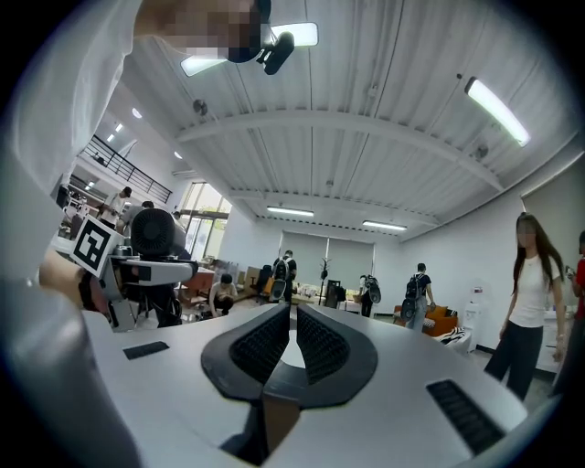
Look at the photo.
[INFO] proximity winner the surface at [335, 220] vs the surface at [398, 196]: the surface at [398, 196]
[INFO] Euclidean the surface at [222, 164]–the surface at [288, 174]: 1.36 meters
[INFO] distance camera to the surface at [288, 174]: 2.46 meters
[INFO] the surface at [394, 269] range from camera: 4.07 meters
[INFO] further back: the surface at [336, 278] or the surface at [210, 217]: the surface at [210, 217]
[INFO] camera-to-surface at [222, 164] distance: 2.42 meters
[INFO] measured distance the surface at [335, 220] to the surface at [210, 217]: 5.02 meters
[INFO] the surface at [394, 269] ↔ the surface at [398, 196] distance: 2.91 meters
